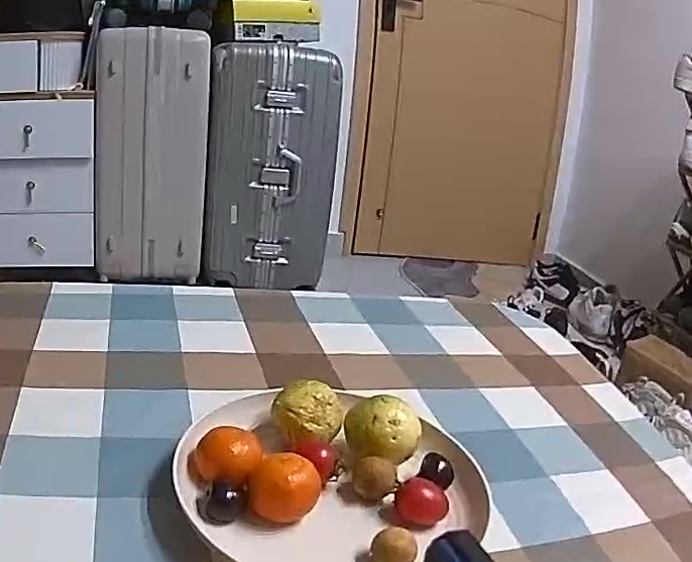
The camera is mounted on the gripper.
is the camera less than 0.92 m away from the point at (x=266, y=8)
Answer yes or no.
No.

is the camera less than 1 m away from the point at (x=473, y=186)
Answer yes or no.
No.

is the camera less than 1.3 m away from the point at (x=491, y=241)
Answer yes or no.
No.

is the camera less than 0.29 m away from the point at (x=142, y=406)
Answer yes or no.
No.

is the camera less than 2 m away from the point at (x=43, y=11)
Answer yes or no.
Yes.

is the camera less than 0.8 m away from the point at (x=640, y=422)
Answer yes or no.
Yes.

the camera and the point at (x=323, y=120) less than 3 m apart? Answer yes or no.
Yes.

